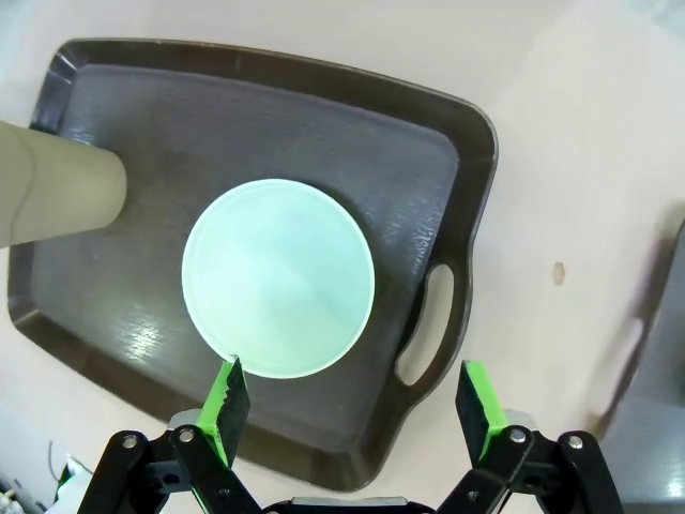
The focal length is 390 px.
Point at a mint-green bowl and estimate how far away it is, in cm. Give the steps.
Position in the image: (279, 283)
Edge pixels: (278, 180), (278, 377)
Size in pixels = 377 - 180 = 197 px
True size ≈ 11.4 cm
Distance from the camera = focal length · true size / size in pixels = 390 · 11.4 / 197 = 22.6 cm
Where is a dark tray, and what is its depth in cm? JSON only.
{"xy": [200, 120], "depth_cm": 26.2}
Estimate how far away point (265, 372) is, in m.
0.22
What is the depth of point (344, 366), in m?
0.27
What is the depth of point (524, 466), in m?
0.09
